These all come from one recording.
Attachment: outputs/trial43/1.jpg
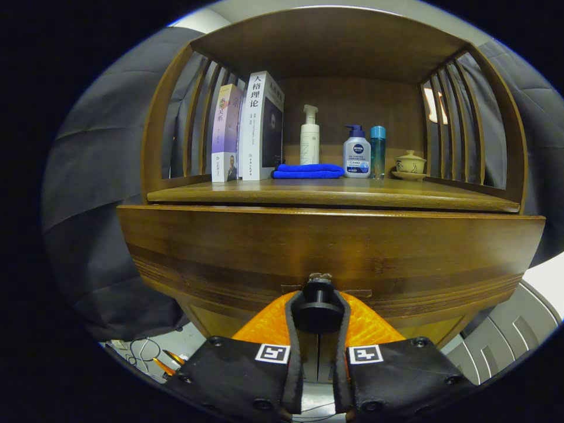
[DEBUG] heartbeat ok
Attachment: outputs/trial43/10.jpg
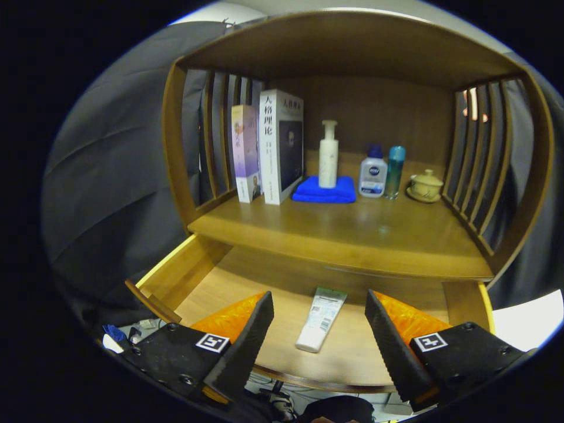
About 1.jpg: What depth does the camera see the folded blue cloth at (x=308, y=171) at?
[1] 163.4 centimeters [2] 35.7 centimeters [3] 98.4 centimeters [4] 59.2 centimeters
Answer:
[2]
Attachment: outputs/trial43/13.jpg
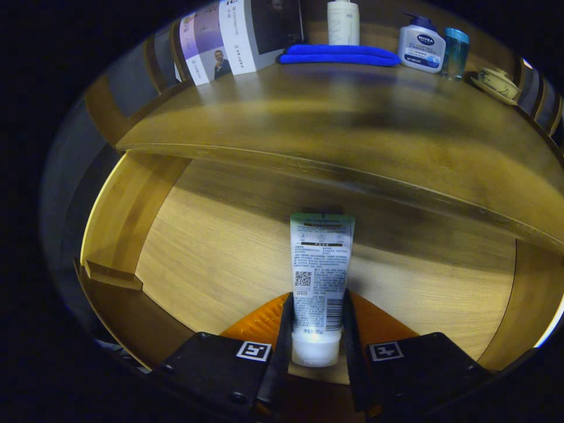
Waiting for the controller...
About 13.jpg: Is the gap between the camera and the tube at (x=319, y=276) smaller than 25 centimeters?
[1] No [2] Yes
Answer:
[2]
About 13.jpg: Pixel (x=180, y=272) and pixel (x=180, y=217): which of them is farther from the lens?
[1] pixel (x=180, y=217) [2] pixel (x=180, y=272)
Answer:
[1]
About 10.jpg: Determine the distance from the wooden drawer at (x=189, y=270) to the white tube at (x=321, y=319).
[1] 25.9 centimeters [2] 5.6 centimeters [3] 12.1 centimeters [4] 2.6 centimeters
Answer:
[1]
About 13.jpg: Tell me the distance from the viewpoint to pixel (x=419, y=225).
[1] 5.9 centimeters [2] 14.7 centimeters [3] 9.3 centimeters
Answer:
[2]
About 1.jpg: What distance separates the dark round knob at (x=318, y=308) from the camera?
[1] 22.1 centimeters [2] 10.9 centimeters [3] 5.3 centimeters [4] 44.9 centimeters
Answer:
[2]
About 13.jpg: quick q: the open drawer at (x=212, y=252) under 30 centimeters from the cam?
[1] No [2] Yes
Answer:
[2]
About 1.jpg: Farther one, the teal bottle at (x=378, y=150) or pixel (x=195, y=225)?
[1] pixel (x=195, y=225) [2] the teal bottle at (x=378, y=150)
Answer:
[2]
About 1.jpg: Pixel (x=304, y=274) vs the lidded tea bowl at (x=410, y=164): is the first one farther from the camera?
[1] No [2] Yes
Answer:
[1]
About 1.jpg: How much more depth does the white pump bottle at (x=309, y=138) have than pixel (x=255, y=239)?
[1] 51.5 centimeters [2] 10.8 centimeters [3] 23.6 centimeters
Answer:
[3]
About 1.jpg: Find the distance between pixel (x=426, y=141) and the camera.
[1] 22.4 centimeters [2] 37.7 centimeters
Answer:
[2]
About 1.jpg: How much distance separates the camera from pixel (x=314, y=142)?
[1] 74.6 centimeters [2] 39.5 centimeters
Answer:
[2]
